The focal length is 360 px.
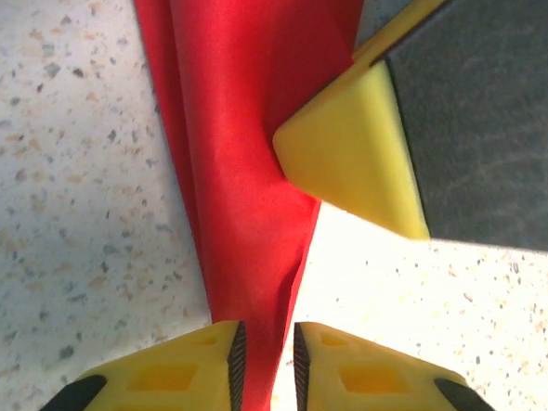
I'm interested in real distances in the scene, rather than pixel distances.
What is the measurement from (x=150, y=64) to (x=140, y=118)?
14mm

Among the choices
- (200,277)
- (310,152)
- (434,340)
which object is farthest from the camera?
(434,340)

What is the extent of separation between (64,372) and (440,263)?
0.129 meters

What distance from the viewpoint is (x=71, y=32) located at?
3.37 inches

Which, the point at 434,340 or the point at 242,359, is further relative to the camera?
the point at 434,340

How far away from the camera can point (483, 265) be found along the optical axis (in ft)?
0.475

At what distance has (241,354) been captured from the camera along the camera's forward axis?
8.6 cm

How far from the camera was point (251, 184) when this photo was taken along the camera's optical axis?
10.1cm

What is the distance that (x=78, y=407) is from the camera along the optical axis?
5.3cm

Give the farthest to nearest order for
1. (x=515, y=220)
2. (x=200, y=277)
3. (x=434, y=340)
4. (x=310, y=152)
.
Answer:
1. (x=434, y=340)
2. (x=200, y=277)
3. (x=310, y=152)
4. (x=515, y=220)

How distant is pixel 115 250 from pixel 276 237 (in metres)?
0.045

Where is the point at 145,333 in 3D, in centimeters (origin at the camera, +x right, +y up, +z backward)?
(-3.7, -3.7, -10.2)

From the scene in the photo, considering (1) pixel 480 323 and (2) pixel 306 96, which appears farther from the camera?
(1) pixel 480 323

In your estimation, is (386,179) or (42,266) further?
(42,266)

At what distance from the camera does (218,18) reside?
0.089 meters

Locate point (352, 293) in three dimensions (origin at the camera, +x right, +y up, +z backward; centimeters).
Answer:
(2.7, -3.0, -12.5)

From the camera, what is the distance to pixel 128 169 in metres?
0.094

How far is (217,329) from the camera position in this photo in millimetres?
82

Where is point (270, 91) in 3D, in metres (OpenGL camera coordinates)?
(-0.001, 0.031, -0.099)

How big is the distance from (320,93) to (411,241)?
0.068 metres

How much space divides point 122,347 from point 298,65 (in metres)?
0.093

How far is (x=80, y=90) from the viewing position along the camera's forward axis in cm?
8.8

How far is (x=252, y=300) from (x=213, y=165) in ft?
0.139
